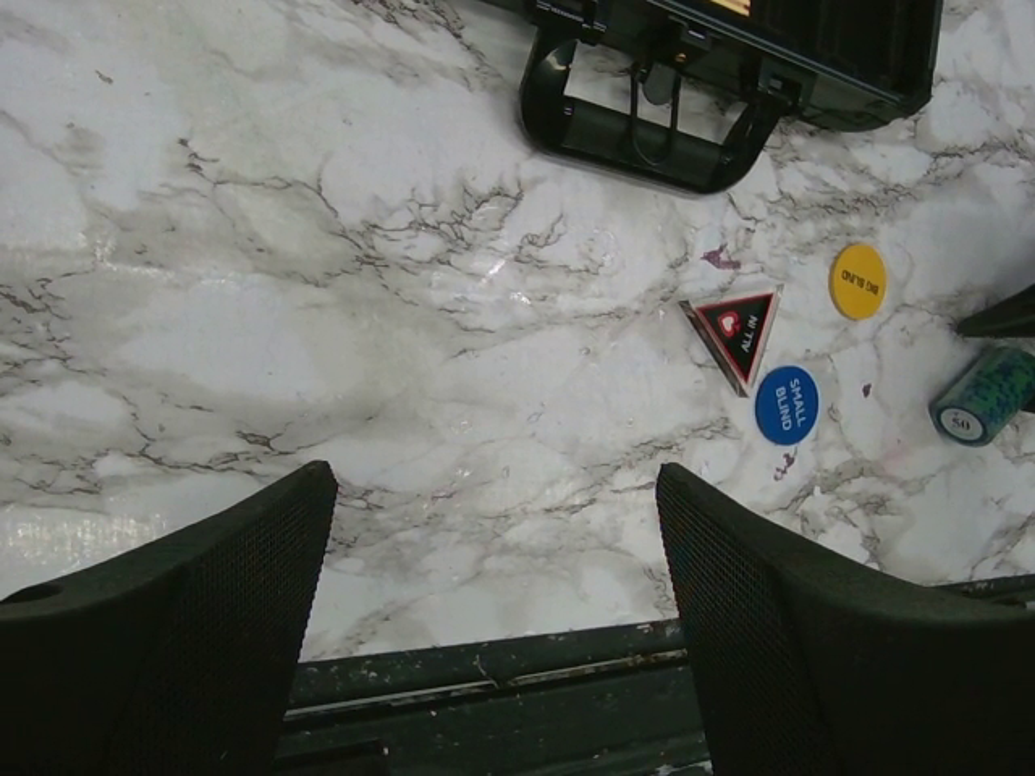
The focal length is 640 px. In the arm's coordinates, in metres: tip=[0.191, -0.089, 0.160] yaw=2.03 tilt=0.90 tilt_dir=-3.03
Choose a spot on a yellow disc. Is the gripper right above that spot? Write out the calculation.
Yellow disc: at (857, 275)
Spot straight below the gripper: (374, 423)
Gap right in the image ≈ 0.306 m
Gap up in the image ≈ 0.084 m
Image right, in the arm's axes = (cos(yaw), sin(yaw)) = (cos(2.03), sin(2.03)) = (-0.443, 0.896)
Image up, in the arm's axes = (-sin(yaw), cos(yaw)) = (-0.896, -0.443)
Move = gap right * image right + gap up * image up = 0.306 * (-0.443, 0.896) + 0.084 * (-0.896, -0.443) = (-0.211, 0.237) m
New position = tip + move = (0.191, -0.089) + (-0.211, 0.237) = (-0.020, 0.148) m
Distance to move = sqrt((-0.211)^2 + 0.237^2) = 0.317 m
Lined up (within 0.02 m)? 0.317 >= 0.02, so no
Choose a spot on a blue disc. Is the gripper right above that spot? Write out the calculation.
Blue disc: at (788, 395)
Spot straight below the gripper: (374, 423)
Gap right in the image ≈ 0.251 m
Gap up in the image ≈ 0.009 m
Image right, in the arm's axes = (cos(yaw), sin(yaw)) = (cos(2.03), sin(2.03)) = (-0.443, 0.896)
Image up, in the arm's axes = (-sin(yaw), cos(yaw)) = (-0.896, -0.443)
Move = gap right * image right + gap up * image up = 0.251 * (-0.443, 0.896) + 0.009 * (-0.896, -0.443) = (-0.119, 0.221) m
New position = tip + move = (0.191, -0.089) + (-0.119, 0.221) = (0.072, 0.132) m
Distance to move = sqrt((-0.119)^2 + 0.221^2) = 0.251 m
Lined up (within 0.02 m)? 0.251 >= 0.02, so no
